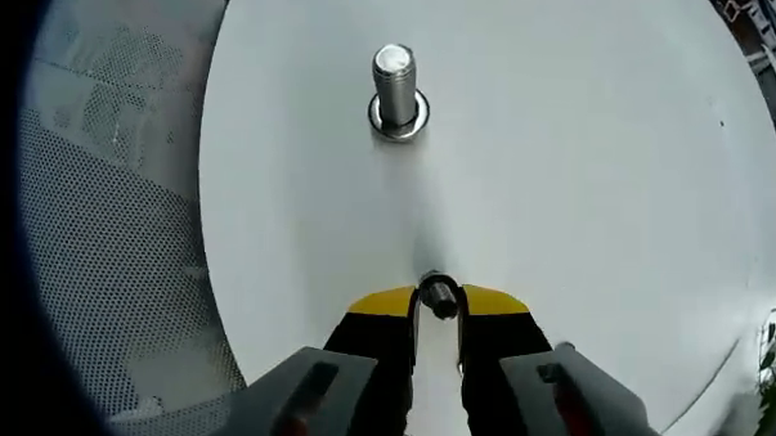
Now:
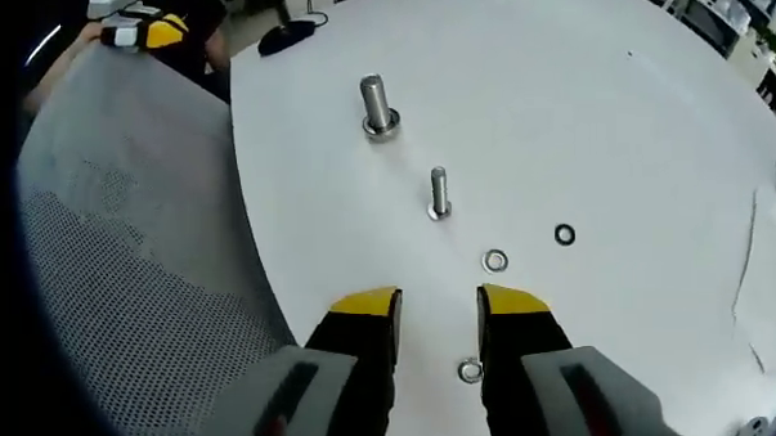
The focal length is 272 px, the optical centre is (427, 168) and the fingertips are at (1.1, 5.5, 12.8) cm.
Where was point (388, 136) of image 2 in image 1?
[403, 140]
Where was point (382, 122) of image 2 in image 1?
[400, 119]
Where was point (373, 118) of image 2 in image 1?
[388, 108]
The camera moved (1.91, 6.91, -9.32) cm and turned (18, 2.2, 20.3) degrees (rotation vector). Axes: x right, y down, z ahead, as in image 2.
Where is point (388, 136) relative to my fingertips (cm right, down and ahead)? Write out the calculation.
Same point in image 1: (403, 140)
Lens distortion: small
With the camera's turn undone = (403, 140) rotated by (-18, -2.2, -20.3) degrees = (399, 237)
Parallax in y = 237 - 136 = 101 px
Pixels from centre = 237 - 168 = 69 px
Depth = (focal length * move down - pixels from centre * move ahead) / parallax = (272 * 6.91 - 69 * (-9.32)) / 101 = (1879.52 - (-643.08)) / 101 = 2522.6 / 101 = 25.0 cm
Right of the camera = (x - centre x) * depth / focal length = (388 - 427) * 25.0 / 272 = -3.6 cm
Down from the camera = (y - centre y) * depth / focal length = (136 - 168) * 25.0 / 272 = -2.9 cm
From the fingertips = (right, down, depth) - fingertips = (-3.6, -2.9, 25.0) - (1.1, 5.5, 12.8) = (-4.7, -8.4, 12.2) cm
If I closed now, would that point be between the fingertips? no
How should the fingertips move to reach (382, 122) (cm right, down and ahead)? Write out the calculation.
Same point in image 1: (400, 119)
Lens distortion: small
With the camera's turn undone = (400, 119) rotated by (-18, -2.2, -20.3) degrees = (389, 218)
Parallax in y = 218 - 122 = 96 px
Pixels from centre = 218 - 168 = 50 px
Depth = (focal length * move down - pixels from centre * move ahead) / parallax = (272 * 6.91 - 50 * (-9.32)) / 96 = (1879.52 - (-466)) / 96 = 2345.52 / 96 = 24.4 cm
Right of the camera = (x - centre x) * depth / focal length = (382 - 427) * 24.4 / 272 = -4.0 cm
Down from the camera = (y - centre y) * depth / focal length = (122 - 168) * 24.4 / 272 = -4.1 cm
From the fingertips = (right, down, depth) - fingertips = (-4.0, -4.1, 24.4) - (1.1, 5.5, 12.8) = (-5.1, -9.6, 11.6) cm
If I closed now, would that point be between the fingertips? no
